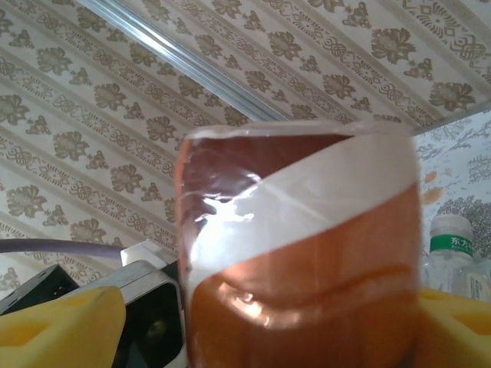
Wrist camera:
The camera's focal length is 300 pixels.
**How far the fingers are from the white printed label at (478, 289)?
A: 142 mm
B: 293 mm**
B

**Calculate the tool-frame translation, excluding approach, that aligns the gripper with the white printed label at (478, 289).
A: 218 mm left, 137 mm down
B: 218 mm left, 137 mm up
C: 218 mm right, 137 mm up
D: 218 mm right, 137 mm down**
D

